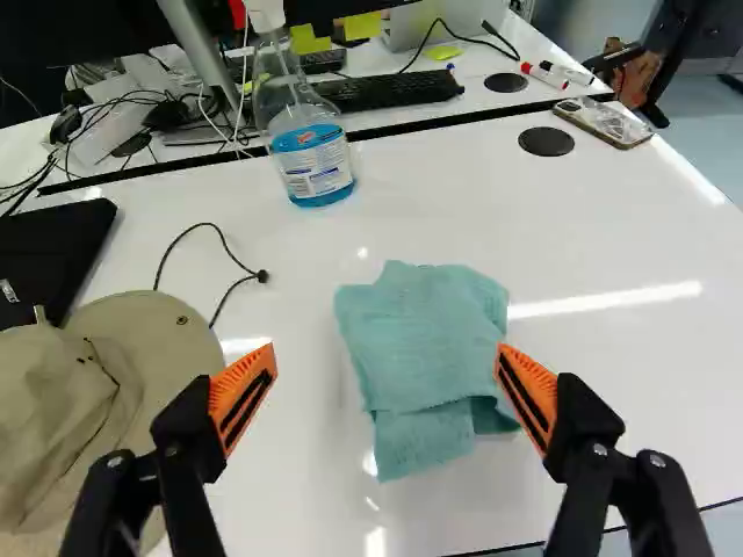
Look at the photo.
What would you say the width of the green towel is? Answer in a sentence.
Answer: The green towel is roughly 130 mm across.
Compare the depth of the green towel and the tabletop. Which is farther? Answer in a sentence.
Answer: Of the green towel and the tabletop, the camera is farther from the tabletop.
